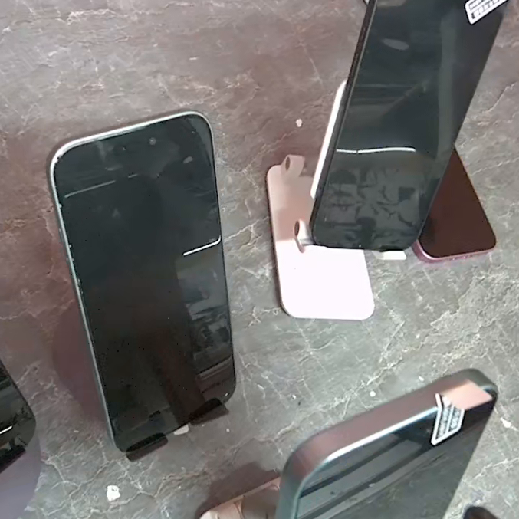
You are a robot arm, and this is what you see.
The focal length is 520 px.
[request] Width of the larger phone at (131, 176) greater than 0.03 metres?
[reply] yes
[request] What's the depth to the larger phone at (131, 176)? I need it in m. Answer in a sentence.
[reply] In this image, the depth of the larger phone at (131, 176) is roughly 0.206 metres.
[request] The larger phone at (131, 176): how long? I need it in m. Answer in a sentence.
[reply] End to end, the larger phone at (131, 176) spans about 0.143 metres.
